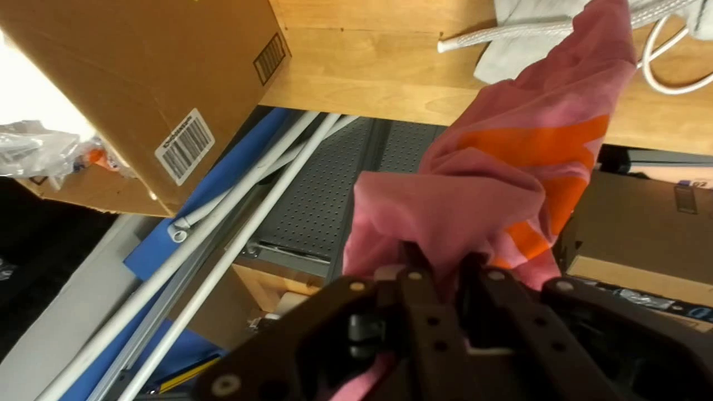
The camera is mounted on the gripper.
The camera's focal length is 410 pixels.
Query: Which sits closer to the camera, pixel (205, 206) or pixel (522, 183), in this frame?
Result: pixel (522, 183)
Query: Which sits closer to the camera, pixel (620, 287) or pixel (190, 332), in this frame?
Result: pixel (620, 287)
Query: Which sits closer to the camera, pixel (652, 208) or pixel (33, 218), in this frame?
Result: pixel (33, 218)
